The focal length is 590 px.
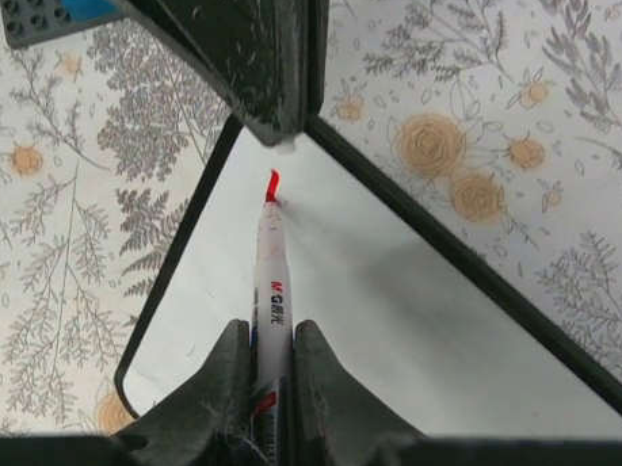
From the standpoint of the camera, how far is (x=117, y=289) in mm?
344

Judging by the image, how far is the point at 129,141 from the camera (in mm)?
361

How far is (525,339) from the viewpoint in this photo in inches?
6.11

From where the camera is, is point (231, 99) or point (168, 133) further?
point (168, 133)

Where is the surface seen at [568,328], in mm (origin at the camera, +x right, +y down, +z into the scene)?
(142, 53, 331)

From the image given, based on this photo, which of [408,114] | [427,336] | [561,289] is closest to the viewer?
[427,336]

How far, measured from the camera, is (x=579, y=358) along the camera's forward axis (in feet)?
0.51

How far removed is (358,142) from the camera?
0.35 metres

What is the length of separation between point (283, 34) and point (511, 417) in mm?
123

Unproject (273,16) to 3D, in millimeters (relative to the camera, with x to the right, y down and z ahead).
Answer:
(-10, -53, 147)

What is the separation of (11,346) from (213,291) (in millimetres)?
187

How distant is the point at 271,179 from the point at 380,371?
0.233ft

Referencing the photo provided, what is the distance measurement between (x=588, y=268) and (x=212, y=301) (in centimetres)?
22.3

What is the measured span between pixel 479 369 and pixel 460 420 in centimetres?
2.3

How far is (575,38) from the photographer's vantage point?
1.193 feet

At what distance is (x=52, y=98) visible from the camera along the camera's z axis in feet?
1.21

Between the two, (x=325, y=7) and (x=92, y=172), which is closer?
(x=325, y=7)

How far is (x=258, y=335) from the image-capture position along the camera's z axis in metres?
0.14

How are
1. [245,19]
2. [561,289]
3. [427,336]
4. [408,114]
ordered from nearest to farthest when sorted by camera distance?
[245,19] → [427,336] → [561,289] → [408,114]

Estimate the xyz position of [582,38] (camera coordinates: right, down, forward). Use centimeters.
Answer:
(16.1, -11.6, 36.3)

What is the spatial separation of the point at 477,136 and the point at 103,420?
276mm

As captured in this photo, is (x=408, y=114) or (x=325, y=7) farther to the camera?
(x=408, y=114)

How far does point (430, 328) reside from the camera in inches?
6.75
